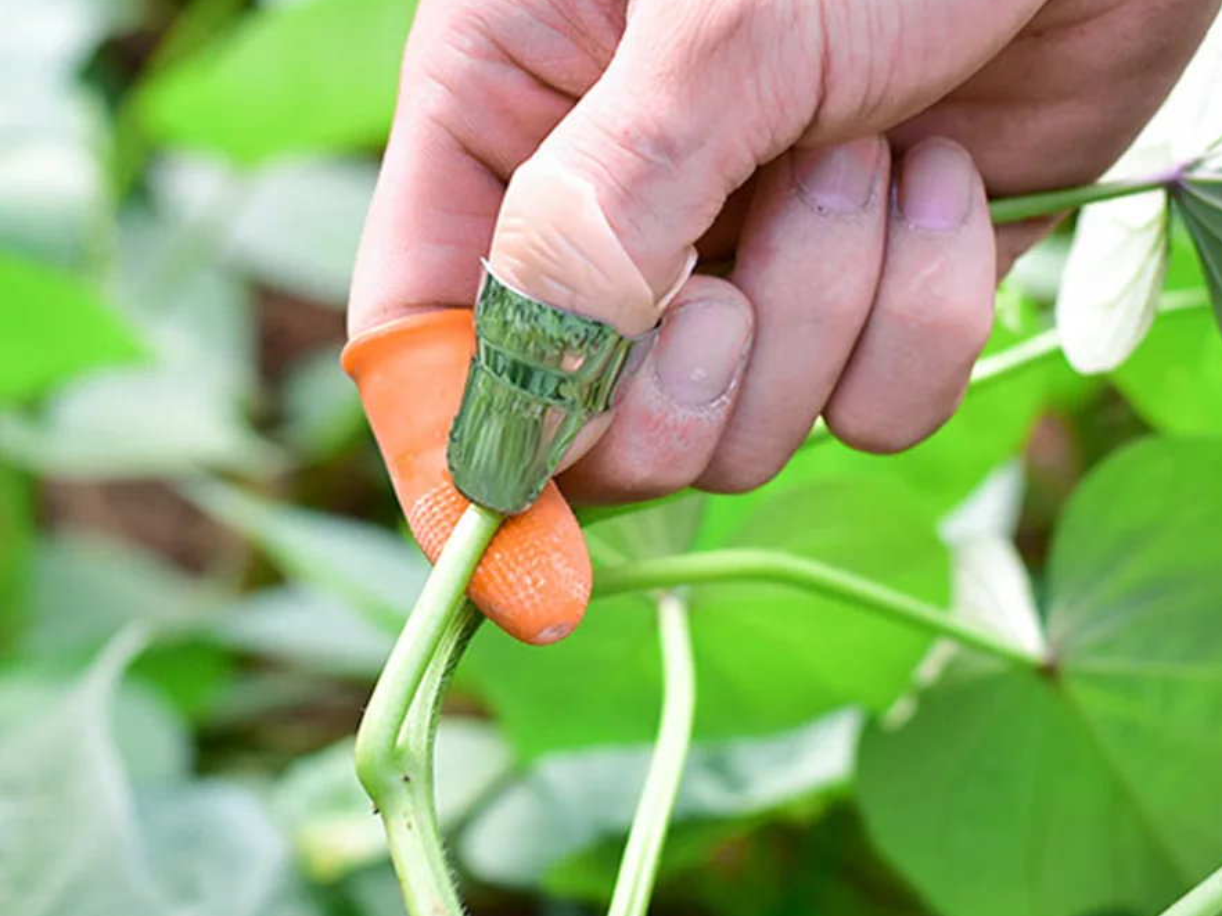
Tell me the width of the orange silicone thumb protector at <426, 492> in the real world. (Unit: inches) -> About 0.7 inches
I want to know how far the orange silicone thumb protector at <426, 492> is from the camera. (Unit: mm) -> About 312 millimetres
